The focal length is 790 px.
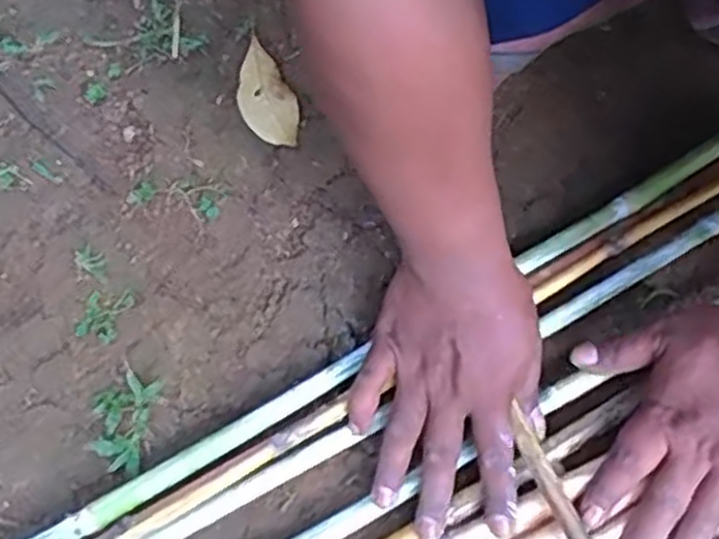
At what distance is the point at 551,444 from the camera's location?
1.772 feet

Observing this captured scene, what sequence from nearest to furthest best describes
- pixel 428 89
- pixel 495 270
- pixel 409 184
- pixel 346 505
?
pixel 428 89 < pixel 409 184 < pixel 495 270 < pixel 346 505

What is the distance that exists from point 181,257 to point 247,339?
0.080 meters

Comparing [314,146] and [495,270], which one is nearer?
[495,270]

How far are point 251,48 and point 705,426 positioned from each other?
41.9 centimetres

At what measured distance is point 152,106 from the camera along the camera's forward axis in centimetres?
61.4

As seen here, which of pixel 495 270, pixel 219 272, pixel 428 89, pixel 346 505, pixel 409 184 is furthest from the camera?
pixel 219 272

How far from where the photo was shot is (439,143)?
0.380 metres

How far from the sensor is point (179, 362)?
0.564m

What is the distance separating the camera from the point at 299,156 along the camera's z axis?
605 millimetres

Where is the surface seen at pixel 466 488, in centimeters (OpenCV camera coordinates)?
(6.6, 13.4, 53.2)

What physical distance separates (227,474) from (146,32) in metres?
0.355

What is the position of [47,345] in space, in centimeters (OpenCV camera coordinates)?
(-22.3, 5.2, 56.6)

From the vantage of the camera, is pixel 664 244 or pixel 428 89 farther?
pixel 664 244

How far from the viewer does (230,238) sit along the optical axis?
0.591m

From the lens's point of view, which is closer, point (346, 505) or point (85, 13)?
point (346, 505)

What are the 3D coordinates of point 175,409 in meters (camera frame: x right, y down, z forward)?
(-0.126, 0.092, 0.553)

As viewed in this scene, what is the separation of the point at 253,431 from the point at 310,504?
0.061 metres

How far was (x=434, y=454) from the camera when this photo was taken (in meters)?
0.512

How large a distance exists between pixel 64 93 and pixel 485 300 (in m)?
0.377

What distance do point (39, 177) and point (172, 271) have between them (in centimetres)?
13.0

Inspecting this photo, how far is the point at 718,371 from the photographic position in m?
0.489

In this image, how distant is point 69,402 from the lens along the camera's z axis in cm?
55.6
